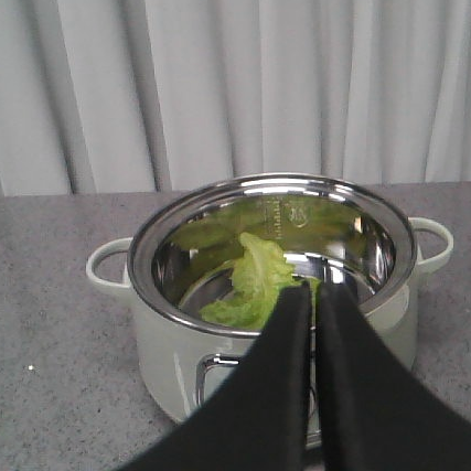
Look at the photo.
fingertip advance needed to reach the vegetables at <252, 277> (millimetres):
336
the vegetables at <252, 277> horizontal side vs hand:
left
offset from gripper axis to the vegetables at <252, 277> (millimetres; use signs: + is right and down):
(-46, 195)
